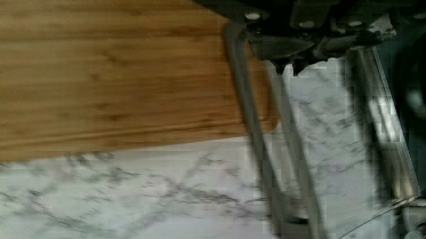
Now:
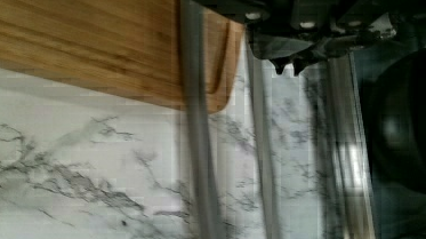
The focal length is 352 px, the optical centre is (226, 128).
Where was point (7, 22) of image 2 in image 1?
[144, 124]
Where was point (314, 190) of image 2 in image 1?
[363, 160]
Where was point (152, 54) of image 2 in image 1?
[221, 111]
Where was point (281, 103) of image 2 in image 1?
[323, 103]
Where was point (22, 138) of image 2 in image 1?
[168, 180]
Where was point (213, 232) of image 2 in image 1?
[279, 210]
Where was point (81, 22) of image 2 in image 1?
[178, 109]
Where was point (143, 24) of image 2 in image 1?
[211, 95]
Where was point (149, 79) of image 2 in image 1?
[222, 127]
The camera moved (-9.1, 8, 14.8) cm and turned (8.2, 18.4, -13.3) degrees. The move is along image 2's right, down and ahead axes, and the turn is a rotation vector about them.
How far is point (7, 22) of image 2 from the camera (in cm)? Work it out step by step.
Match in image 1: (144, 124)
Lens distortion: small
With the camera's turn undone = (144, 124) rotated by (-8.2, -18.4, 13.3) degrees = (8, 142)
Disparity in y = 142 - 22 = 120 px
Pixels from centre = 142 - 128 = 14 px
Depth = (focal length · move down - pixels from centre · move ahead) / disparity = (352 · 8 - 14 · 14.8) / 120 = (2816 - 207.2) / 120 = 2608.8 / 120 = 21.7 cm
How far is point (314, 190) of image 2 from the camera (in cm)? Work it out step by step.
Match in image 1: (363, 160)
Lens distortion: small
With the camera's turn undone = (363, 160) rotated by (-8.2, -18.4, 13.3) degrees = (230, 225)
Disparity in x = 230 - 314 = -84 px
Pixels from centre = 230 - 226 = 4 px
Depth = (focal length · move right - pixels from centre · move ahead) / disparity = (352 · (-9.1) - 4 · 14.8) / (-84) = (-3203.2 - 59.2) / (-84) = -3262.4 / (-84) = 38.8 cm
